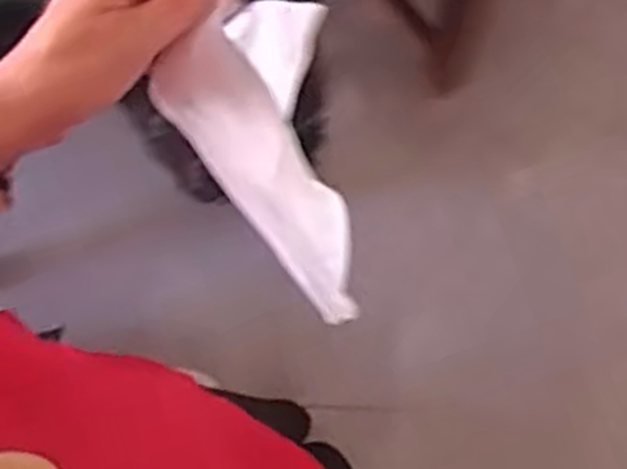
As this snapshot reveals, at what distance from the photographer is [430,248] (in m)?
1.479

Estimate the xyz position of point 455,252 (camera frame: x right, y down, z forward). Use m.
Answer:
(0.220, 0.028, 1.468)

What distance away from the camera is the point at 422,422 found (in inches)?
56.34

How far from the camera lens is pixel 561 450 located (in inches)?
53.33

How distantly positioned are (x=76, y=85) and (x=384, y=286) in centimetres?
110.2

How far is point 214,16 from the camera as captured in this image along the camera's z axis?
0.441 m

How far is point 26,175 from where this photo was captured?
1.322 metres

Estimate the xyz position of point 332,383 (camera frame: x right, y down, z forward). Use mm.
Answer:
(30, 231, 1477)

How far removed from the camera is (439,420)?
4.677 ft

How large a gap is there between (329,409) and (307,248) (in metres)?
0.936

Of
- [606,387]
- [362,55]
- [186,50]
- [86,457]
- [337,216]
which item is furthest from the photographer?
[362,55]

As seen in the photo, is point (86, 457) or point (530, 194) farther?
point (530, 194)

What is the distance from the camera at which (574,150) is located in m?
1.442

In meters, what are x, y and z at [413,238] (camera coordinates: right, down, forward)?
(0.157, 0.006, 1.487)

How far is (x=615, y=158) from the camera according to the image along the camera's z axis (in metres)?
1.398

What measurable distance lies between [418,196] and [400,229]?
6.0cm

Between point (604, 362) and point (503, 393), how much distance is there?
154mm

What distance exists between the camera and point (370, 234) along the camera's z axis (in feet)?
4.939

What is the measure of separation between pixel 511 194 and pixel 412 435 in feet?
1.314

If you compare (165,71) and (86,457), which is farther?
(165,71)

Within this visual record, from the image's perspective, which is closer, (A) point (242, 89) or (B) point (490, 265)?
(A) point (242, 89)

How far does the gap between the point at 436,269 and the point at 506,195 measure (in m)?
0.158

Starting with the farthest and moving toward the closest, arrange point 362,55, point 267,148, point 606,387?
1. point 362,55
2. point 606,387
3. point 267,148
